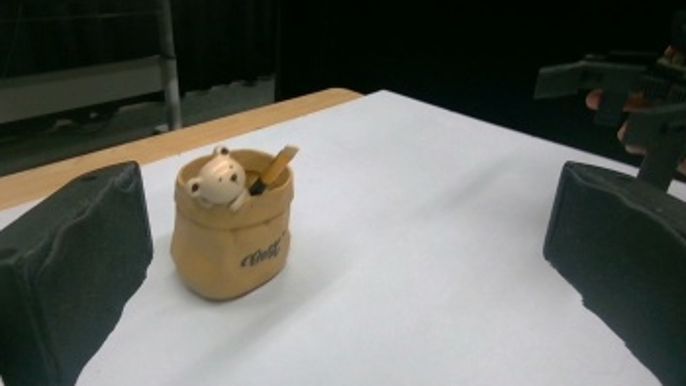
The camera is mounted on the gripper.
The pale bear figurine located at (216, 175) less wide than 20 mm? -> nope
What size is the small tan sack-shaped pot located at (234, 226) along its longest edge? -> roughly 107 mm
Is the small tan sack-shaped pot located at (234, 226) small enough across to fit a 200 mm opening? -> yep
